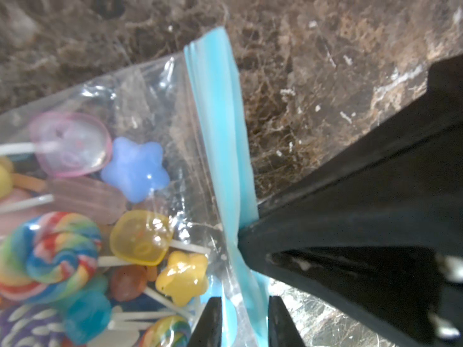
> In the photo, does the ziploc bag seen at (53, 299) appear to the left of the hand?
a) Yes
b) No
a
